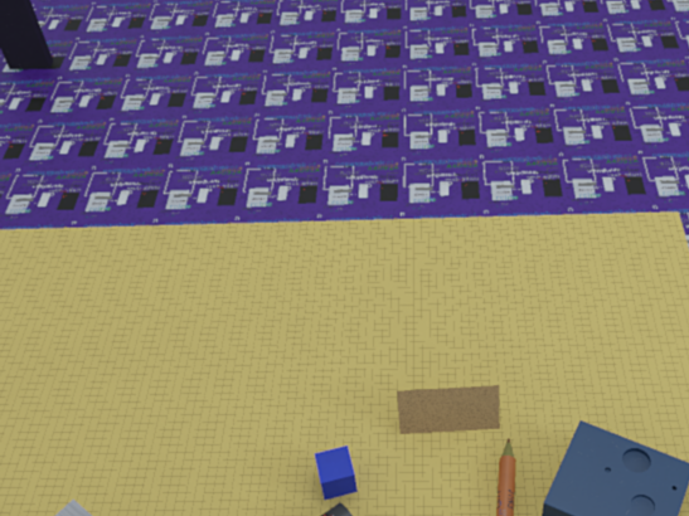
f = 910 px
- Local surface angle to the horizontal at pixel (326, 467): 0 deg
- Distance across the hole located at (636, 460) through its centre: 28 millimeters
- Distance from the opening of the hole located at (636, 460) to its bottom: 6 millimeters
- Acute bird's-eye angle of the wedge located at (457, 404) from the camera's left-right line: 0 deg
